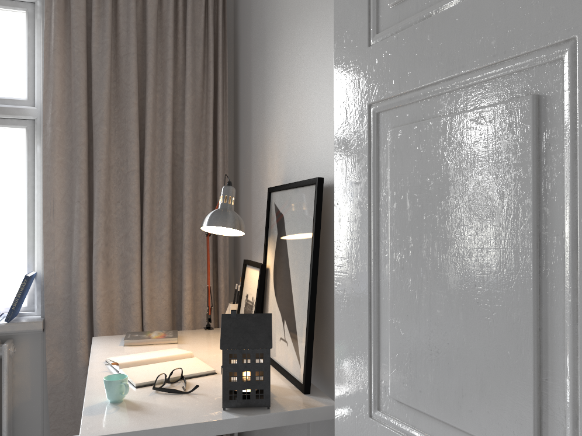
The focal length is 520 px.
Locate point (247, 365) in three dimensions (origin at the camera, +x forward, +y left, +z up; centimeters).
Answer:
(134, 11, -38)

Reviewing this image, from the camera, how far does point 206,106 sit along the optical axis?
8.38 ft

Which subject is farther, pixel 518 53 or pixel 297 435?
pixel 297 435

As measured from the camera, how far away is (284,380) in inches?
62.5

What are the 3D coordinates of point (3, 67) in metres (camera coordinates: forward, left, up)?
(2.45, 1.36, 0.71)

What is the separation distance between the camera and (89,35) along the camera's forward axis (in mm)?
2415

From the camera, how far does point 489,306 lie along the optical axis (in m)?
0.75

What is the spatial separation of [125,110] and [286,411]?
1645 millimetres

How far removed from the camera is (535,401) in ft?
2.24

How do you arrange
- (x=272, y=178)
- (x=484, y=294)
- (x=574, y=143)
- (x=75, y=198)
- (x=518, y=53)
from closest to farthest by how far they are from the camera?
(x=574, y=143) → (x=518, y=53) → (x=484, y=294) → (x=272, y=178) → (x=75, y=198)

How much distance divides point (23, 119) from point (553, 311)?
2471 mm

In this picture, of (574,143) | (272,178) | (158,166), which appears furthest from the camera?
(158,166)

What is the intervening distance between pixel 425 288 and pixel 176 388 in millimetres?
938

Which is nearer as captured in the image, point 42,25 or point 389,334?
point 389,334

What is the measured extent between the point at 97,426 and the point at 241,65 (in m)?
1.82

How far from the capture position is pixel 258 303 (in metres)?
1.87

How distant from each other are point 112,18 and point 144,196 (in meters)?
0.85

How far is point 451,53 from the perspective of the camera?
82 cm

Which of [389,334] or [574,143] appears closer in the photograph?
[574,143]

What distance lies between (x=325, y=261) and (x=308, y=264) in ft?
0.21

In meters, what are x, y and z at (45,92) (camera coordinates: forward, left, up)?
(2.32, 1.09, 0.56)

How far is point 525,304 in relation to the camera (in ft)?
2.28

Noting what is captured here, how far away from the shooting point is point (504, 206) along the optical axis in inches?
28.6
